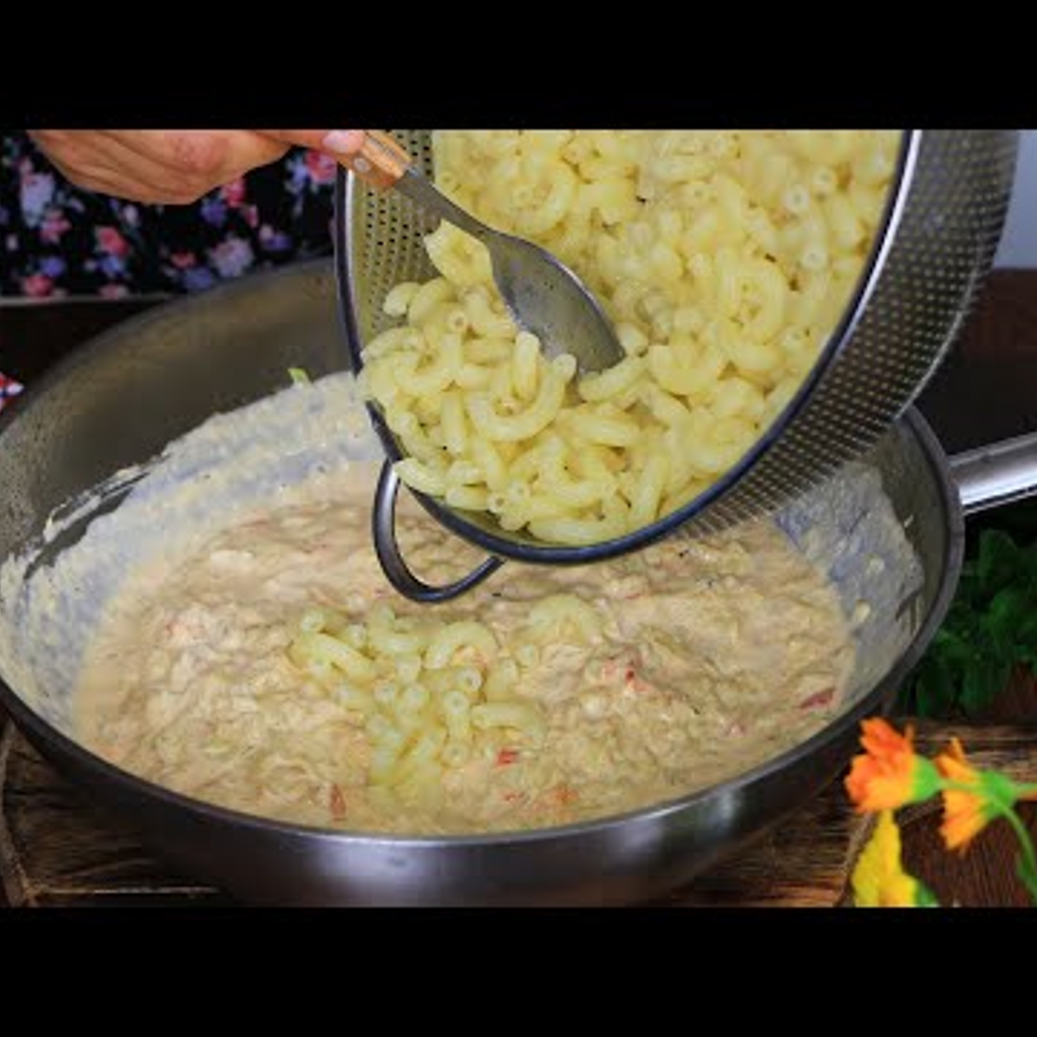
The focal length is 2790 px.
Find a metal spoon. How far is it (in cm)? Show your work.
Location: (508, 263)
Edges: (364, 145), (617, 361)
Apparent size = √((617 - 364)² + (361 - 145)²) = 333 px
Physical size ≈ 10.0 cm
Distance from the camera = focal length × physical size / apparent size = 2790 × 10.0 / 333 = 83.8 cm
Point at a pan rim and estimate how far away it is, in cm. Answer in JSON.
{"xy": [398, 839], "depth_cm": 72.7}
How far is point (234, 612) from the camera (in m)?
0.903
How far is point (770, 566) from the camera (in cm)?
92.1
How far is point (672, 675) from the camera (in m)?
0.862
